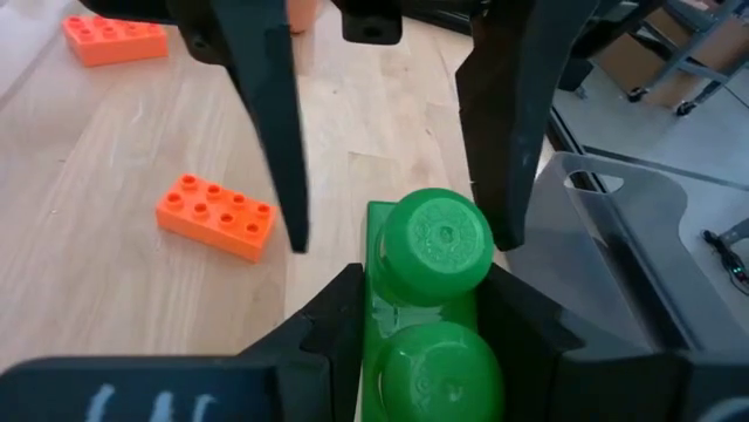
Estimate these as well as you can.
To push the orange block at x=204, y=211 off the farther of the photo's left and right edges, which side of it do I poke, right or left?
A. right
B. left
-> B
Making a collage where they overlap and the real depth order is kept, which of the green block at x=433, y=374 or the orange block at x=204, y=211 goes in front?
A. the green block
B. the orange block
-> A
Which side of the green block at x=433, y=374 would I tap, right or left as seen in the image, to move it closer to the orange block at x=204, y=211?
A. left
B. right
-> B
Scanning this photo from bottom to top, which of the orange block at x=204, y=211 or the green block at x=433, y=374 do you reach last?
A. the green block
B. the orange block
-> B
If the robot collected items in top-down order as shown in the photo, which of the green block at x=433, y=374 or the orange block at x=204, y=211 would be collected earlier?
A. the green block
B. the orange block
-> B
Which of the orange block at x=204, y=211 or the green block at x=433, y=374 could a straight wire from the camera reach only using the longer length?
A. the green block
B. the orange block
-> B
